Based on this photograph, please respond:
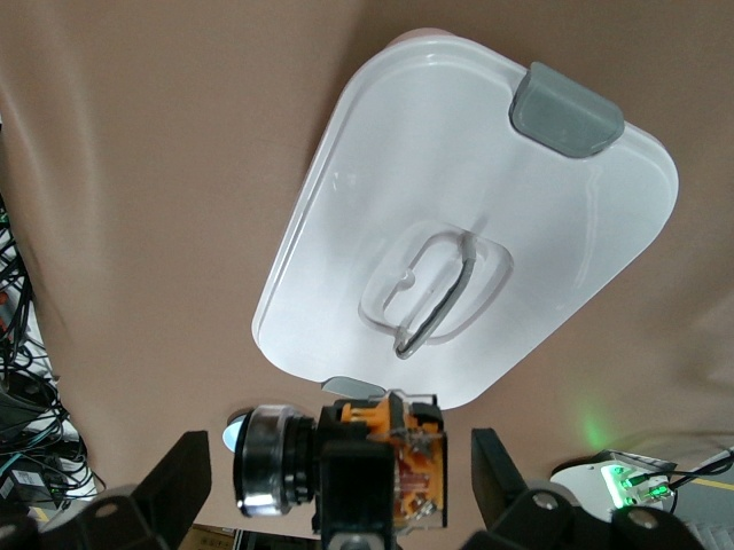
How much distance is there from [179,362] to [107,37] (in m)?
0.470

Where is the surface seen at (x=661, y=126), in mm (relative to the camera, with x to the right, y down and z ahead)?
(271, -140, 409)

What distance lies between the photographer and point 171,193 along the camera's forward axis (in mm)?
480

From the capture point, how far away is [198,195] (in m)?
0.481

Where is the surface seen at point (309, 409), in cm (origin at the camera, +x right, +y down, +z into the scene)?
(-10.5, 23.0, 76.8)

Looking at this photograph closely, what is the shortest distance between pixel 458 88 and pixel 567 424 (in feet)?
2.300

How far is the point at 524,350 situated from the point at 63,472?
39.07 inches

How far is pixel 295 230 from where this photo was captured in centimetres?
31.9

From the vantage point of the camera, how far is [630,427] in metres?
0.765

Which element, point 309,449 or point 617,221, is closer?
point 309,449

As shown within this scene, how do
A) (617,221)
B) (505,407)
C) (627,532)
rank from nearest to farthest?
1. (627,532)
2. (617,221)
3. (505,407)

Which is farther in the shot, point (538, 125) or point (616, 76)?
point (616, 76)

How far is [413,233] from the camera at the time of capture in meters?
0.311

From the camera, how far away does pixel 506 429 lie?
0.784m

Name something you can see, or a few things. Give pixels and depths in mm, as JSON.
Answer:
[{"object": "switch", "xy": [379, 460], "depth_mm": 157}, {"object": "box", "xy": [459, 206], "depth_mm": 293}]

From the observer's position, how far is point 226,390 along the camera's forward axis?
0.740 meters

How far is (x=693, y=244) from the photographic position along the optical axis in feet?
1.644

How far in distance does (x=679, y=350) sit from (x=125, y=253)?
75.4 cm
